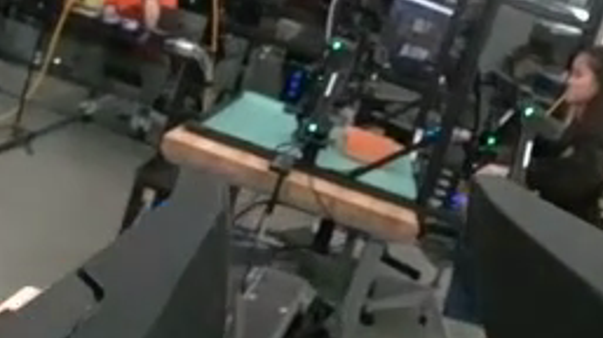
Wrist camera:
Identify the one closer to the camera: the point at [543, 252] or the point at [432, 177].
point at [543, 252]
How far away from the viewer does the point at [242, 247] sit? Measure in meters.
3.25
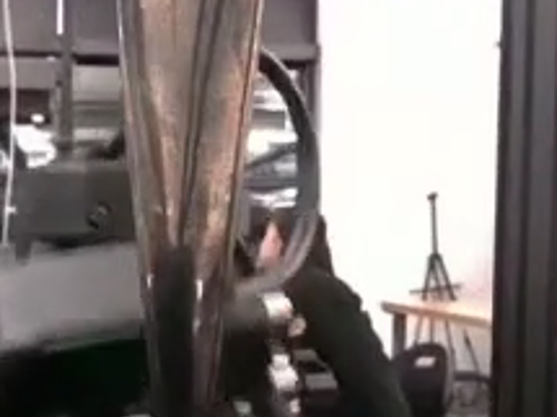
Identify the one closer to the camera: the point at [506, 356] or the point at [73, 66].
point at [506, 356]
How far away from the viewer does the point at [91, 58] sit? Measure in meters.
4.76
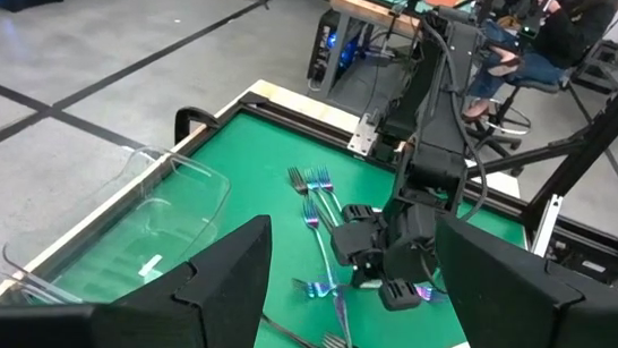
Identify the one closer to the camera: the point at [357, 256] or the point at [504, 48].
point at [357, 256]
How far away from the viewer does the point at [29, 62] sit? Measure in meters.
2.27
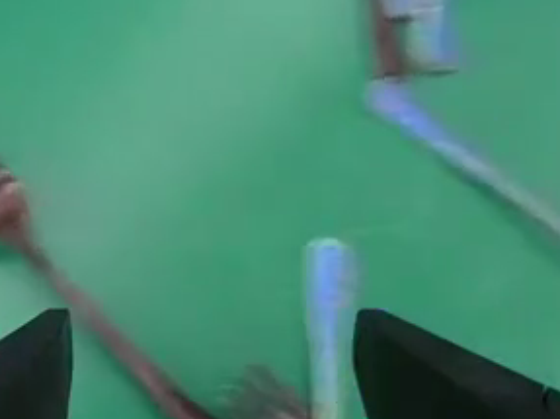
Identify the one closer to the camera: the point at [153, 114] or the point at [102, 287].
point at [102, 287]
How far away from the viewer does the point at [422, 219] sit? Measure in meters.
0.30
